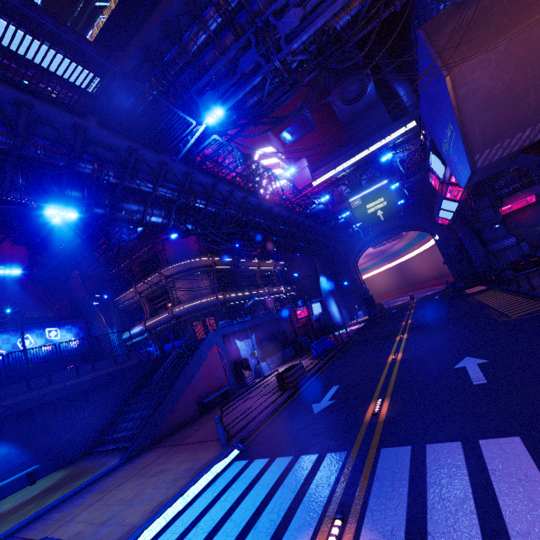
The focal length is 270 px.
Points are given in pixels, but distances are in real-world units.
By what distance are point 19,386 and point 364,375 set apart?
18791 mm

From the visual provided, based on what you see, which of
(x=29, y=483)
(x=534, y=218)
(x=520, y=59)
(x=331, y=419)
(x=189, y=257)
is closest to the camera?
(x=331, y=419)

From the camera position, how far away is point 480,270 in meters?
34.4

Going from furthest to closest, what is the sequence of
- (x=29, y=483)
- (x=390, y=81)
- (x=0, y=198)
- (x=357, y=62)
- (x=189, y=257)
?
(x=390, y=81), (x=357, y=62), (x=189, y=257), (x=29, y=483), (x=0, y=198)

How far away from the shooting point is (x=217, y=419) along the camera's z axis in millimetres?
9984

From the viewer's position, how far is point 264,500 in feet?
20.6

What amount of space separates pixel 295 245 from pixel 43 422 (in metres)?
23.2

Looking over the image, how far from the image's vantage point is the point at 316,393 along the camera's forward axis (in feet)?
42.5

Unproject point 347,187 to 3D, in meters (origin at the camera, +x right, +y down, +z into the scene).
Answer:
(13.63, -14.52, 47.66)

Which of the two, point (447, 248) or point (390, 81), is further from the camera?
point (390, 81)

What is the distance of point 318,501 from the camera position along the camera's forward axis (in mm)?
5613

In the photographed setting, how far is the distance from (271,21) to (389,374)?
53.7 ft

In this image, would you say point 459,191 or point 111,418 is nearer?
point 111,418

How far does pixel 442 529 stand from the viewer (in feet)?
13.4

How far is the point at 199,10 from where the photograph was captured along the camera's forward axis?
40.4 feet

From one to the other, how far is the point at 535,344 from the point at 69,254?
89.4ft

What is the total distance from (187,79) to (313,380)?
59.6 ft

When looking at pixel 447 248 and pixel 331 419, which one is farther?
pixel 447 248

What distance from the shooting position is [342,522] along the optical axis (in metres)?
4.84

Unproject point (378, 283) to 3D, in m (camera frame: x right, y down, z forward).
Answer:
(30.57, 3.93, 76.12)

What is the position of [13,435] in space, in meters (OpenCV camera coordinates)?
(-13.46, 8.71, 14.19)

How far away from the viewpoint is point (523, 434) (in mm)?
5426

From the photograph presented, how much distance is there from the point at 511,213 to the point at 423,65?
33.3 meters
